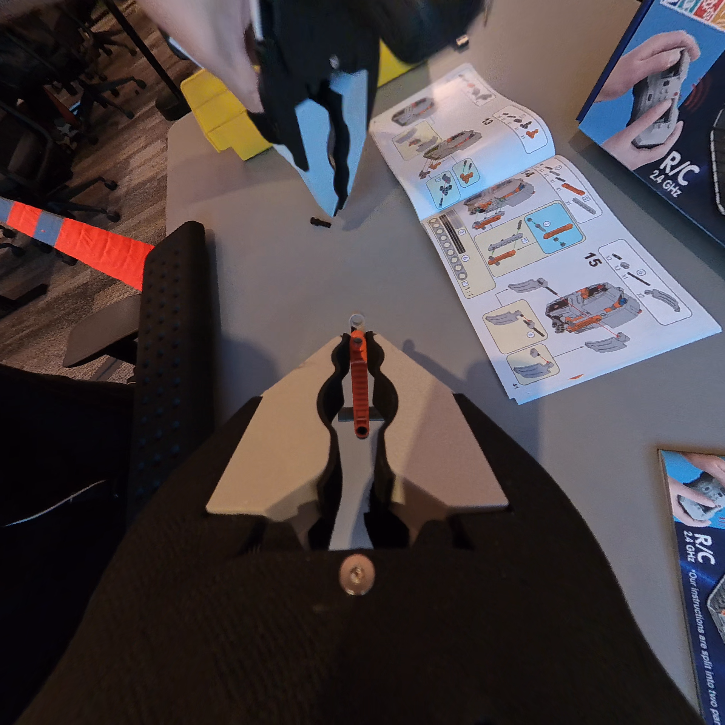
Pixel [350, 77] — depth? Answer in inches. 7.9
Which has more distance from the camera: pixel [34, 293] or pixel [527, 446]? pixel [34, 293]
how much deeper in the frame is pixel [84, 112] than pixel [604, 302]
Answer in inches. 93.9
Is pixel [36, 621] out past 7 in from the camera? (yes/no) Yes
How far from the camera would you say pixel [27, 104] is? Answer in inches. 89.4
